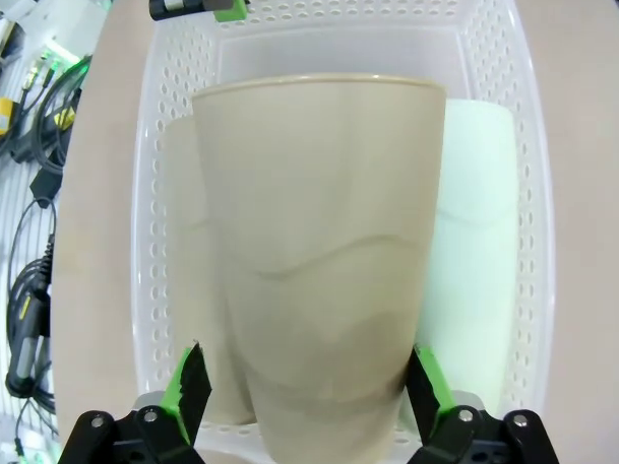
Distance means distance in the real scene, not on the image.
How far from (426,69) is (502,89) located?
7.5cm

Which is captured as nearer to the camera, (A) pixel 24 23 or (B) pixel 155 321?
(B) pixel 155 321

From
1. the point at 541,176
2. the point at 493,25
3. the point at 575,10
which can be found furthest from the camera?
the point at 575,10

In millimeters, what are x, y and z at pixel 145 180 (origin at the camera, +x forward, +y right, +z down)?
(186, -88, -29)

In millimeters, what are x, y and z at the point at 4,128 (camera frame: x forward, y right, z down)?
(499, -565, -202)

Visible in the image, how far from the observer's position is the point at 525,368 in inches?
6.07

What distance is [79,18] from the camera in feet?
1.488

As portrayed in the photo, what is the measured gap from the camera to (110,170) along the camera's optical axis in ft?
0.975

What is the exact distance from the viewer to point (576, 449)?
18.5 centimetres

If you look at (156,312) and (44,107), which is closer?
(156,312)

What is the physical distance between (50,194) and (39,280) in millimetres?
144

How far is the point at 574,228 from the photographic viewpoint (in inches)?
8.56

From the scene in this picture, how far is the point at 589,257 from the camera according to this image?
0.694 ft

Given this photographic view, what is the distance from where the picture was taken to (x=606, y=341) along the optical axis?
19.7 cm

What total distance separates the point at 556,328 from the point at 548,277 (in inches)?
3.92

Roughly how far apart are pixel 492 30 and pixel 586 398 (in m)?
0.258

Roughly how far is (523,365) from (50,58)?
2.370 ft

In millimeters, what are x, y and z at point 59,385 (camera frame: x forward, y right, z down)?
(269, -235, 141)

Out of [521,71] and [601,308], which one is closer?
[521,71]

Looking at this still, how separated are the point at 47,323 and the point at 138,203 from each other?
40.3 centimetres

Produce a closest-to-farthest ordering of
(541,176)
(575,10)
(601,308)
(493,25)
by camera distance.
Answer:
(541,176) → (493,25) → (601,308) → (575,10)

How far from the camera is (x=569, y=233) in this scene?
0.218 meters

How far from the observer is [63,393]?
10.51 inches
